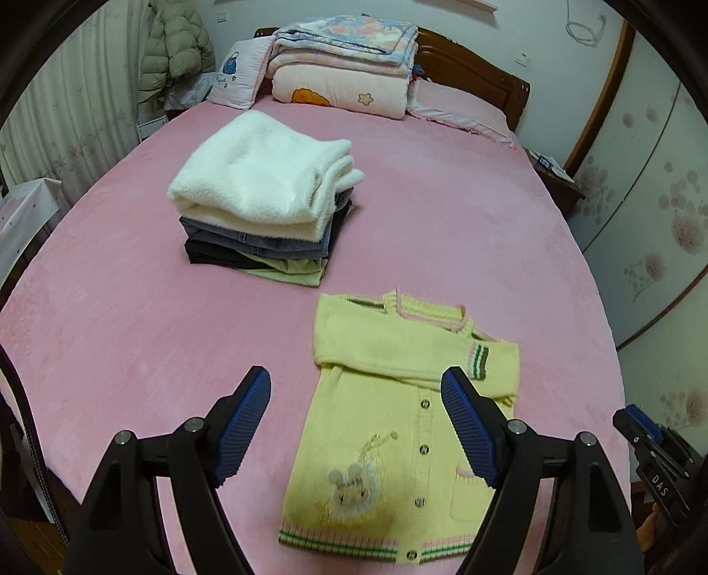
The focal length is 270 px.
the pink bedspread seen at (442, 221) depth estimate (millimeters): 609
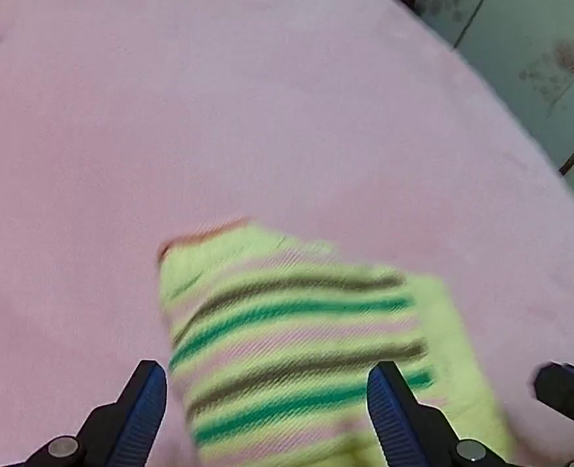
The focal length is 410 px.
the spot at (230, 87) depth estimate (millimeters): 369
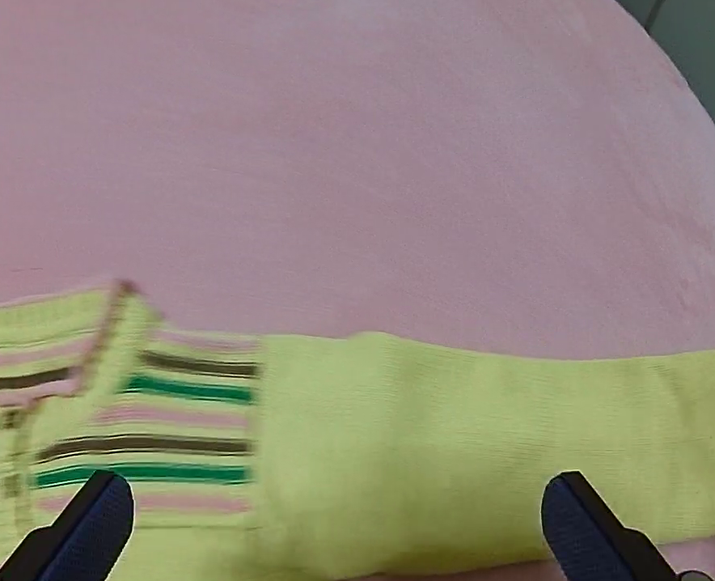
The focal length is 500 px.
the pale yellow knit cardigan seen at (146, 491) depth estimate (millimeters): 208
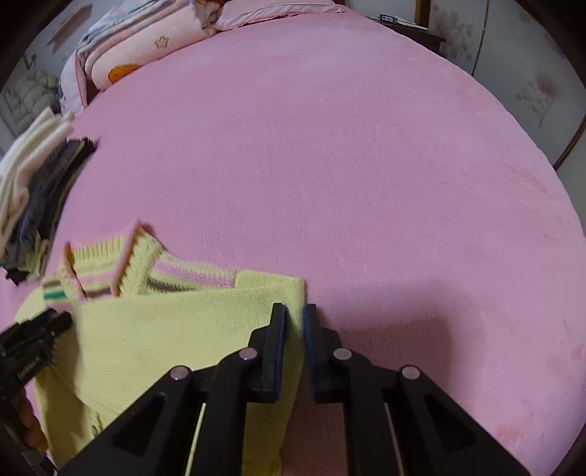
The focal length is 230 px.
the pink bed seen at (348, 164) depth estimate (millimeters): 154
